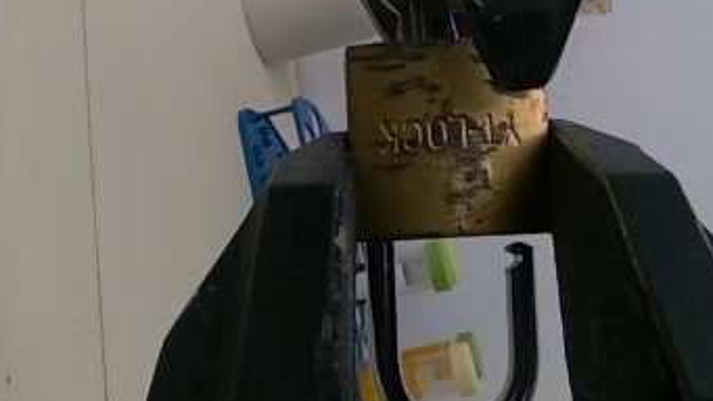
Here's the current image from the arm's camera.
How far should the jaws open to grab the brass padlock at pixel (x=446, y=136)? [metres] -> Approximately 0.023 m.
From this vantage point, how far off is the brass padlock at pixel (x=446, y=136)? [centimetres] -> Estimated at 9.6 cm.
